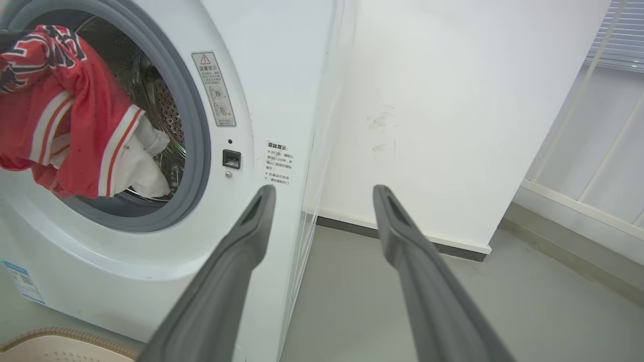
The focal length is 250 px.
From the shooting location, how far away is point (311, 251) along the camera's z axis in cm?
89.2

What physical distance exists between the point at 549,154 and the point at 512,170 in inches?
25.17

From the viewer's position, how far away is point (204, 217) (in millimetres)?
359

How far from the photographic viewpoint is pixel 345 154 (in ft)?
3.042

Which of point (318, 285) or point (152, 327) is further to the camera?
point (318, 285)

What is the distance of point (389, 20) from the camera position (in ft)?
2.444

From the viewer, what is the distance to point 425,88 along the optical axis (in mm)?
799

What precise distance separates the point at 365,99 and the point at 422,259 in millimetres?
833

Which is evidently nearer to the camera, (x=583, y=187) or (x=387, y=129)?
(x=387, y=129)

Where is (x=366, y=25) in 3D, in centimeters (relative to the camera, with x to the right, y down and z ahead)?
(13.9, -47.1, 76.0)

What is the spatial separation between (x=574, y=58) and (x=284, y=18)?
3.067 ft

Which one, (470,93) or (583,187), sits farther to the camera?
(583,187)

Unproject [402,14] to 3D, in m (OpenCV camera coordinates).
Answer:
(0.242, -0.488, 0.733)

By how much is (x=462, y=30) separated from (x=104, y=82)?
2.840 ft

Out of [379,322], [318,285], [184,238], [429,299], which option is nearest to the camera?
[429,299]

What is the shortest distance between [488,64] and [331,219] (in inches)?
29.84

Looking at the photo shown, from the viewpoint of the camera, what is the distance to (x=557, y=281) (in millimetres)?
948

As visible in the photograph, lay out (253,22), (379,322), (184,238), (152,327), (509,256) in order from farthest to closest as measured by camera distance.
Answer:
(509,256)
(379,322)
(152,327)
(184,238)
(253,22)

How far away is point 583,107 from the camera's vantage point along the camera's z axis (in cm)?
110.9

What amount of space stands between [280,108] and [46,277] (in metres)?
0.614

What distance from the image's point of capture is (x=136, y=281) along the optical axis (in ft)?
1.360

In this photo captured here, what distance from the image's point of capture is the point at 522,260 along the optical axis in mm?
1042

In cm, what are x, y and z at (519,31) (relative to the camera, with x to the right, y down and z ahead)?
(57.5, -42.5, 69.7)
